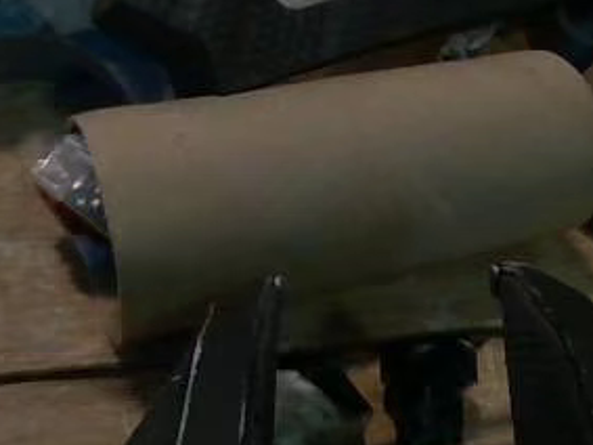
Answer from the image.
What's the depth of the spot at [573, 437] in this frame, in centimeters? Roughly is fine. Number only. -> 8
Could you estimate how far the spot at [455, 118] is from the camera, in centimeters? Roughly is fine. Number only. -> 22
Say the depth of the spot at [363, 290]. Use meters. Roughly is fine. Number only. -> 0.23
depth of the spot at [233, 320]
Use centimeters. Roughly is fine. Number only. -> 10
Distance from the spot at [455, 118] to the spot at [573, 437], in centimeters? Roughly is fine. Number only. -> 15
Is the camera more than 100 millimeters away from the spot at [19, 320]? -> yes
